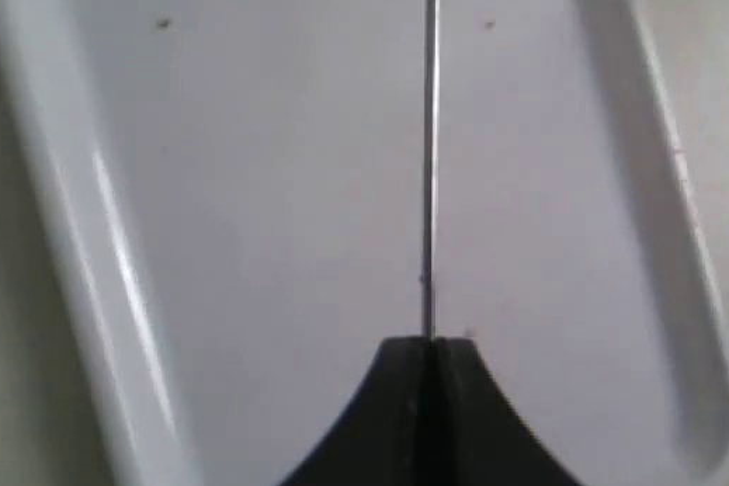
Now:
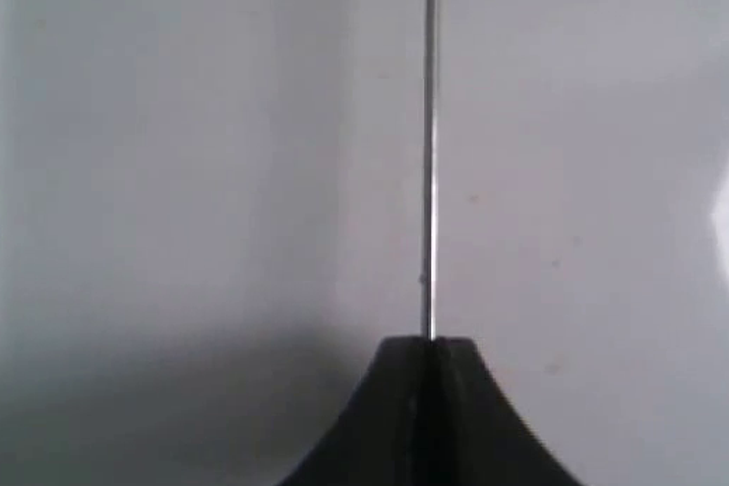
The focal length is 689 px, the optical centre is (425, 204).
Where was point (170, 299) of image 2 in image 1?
[263, 334]
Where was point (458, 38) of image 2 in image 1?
[396, 130]
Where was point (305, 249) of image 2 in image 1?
[335, 283]
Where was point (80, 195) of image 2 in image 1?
[196, 285]
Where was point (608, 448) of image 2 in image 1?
[546, 359]
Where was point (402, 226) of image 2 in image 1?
[390, 255]
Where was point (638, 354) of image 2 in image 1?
[550, 296]
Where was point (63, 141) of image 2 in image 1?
[178, 255]
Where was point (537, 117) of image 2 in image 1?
[455, 166]
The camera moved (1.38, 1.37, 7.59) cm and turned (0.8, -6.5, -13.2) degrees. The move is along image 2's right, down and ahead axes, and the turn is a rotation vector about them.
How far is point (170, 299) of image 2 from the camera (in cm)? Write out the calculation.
Match in image 1: (263, 334)
Lens distortion: small
Corrected for the turn = (263, 334) rotated by (-0.8, 6.5, 13.2) degrees = (317, 310)
Shift in x = 317 − 170 = 147 px
Pixels from centre = 317 − 425 = -108 px
Depth = (focal length × move right − pixels from centre × move ahead) / shift = (689 × 1.38 − (-108) × 7.59) / 147 = (950.82 − (-819.72)) / 147 = 1770.54 / 147 = 12.0 cm
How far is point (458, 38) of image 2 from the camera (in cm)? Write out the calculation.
Match in image 1: (396, 130)
Lens distortion: small
Corrected for the turn = (396, 130) rotated by (-0.8, 6.5, 13.2) degrees = (490, 144)
Shift in y = 144 − 38 = 106 px
Pixels from centre = 144 − 204 = -60 px
Depth = (focal length × move down − pixels from centre × move ahead) / shift = (689 × 1.37 − (-60) × 7.59) / 106 = (943.93 − (-455.4)) / 106 = 1399.33 / 106 = 13.2 cm
